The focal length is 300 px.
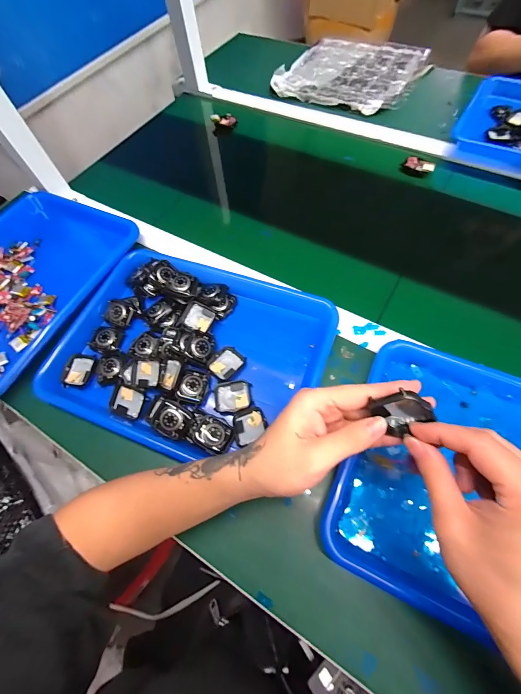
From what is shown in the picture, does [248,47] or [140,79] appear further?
[140,79]

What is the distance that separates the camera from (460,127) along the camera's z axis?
530mm

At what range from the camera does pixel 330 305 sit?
1.283 feet

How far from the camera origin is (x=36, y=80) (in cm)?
90.1

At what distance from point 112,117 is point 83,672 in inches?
59.81

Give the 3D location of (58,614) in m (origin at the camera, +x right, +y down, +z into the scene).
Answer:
(-0.165, 0.219, 0.245)

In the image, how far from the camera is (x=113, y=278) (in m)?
0.44

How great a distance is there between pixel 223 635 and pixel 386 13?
2174 millimetres

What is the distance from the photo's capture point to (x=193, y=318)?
41.0cm

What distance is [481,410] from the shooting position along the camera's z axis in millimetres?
343

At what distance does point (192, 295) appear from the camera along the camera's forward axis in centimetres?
41.1

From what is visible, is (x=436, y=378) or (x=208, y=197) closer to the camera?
(x=436, y=378)

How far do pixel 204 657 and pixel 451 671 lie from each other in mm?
254

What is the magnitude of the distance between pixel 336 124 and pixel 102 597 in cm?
81.1

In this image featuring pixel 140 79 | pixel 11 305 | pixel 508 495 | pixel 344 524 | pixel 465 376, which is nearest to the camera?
pixel 508 495

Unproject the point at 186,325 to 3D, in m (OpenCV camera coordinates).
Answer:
(-0.101, -0.030, 0.407)

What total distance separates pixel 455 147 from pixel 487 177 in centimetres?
8.0

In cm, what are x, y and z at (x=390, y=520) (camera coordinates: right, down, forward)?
(13.1, 17.6, 30.4)

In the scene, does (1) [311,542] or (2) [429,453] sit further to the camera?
(1) [311,542]

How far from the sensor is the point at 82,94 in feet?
3.29

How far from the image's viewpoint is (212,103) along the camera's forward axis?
2.351ft

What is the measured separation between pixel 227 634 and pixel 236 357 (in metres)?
0.34

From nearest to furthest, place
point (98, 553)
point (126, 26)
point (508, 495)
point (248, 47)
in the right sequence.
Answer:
1. point (508, 495)
2. point (98, 553)
3. point (248, 47)
4. point (126, 26)
